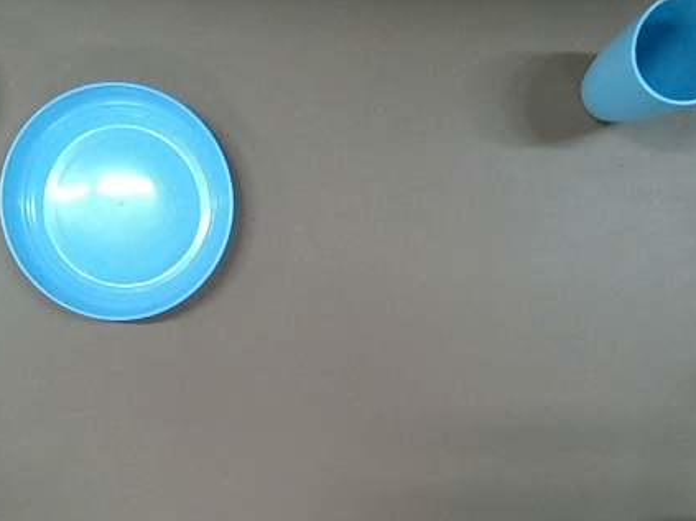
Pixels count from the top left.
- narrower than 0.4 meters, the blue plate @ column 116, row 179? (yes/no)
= yes
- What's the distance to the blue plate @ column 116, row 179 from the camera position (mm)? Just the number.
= 552
